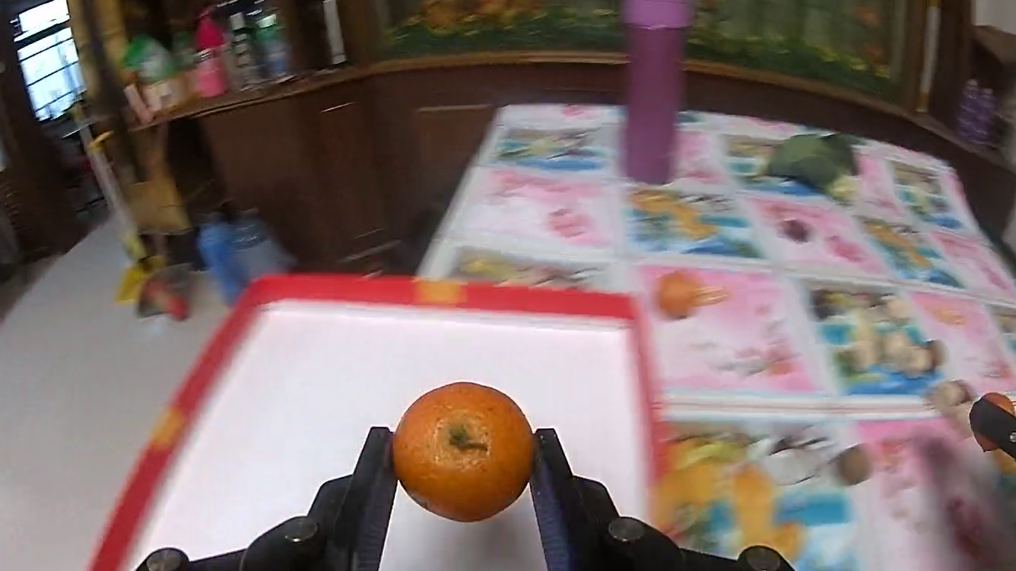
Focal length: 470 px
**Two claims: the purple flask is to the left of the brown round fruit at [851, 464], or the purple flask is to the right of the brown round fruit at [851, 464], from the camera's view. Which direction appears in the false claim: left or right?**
right

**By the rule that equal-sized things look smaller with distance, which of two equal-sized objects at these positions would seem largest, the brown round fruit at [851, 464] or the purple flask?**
the brown round fruit

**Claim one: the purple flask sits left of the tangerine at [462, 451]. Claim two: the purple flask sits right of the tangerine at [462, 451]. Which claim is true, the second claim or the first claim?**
the second claim

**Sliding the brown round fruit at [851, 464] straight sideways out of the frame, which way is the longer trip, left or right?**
left

